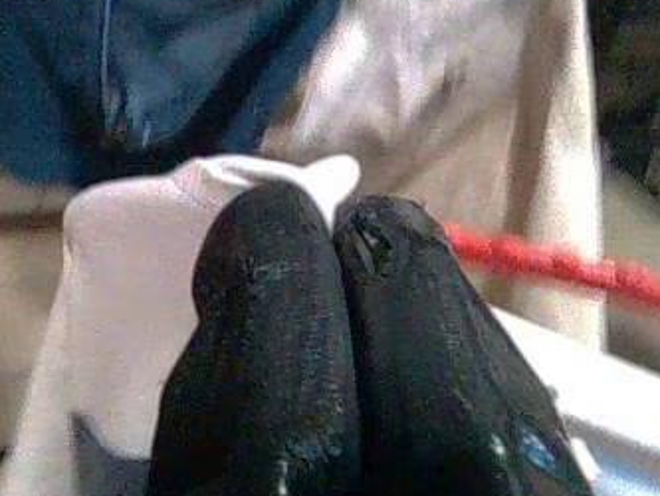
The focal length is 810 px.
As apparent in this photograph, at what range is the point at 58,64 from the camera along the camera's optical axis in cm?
63.2

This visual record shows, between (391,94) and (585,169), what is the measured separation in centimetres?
14.9

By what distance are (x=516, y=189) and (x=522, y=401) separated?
0.571 meters

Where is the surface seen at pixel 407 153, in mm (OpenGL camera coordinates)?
(63, 79, -672)

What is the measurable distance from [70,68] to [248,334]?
55.0 cm

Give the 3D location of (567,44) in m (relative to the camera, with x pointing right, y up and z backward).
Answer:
(0.159, 0.137, -0.545)

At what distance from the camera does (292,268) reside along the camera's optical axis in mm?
72

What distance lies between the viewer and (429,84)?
23.90 inches

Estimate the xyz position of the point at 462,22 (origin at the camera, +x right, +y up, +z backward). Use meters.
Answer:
(0.095, 0.162, -0.575)

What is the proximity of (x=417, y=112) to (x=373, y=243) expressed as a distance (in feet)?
1.834

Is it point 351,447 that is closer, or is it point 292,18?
point 351,447

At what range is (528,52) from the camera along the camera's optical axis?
1.918 feet

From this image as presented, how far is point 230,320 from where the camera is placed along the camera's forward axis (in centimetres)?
6.8

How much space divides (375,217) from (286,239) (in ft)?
0.040

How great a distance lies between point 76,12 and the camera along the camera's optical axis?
21.47 inches

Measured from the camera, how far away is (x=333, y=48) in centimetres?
59.5

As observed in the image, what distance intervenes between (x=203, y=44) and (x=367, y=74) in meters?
0.125

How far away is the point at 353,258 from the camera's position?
0.078m

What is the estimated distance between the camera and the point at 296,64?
0.609 meters
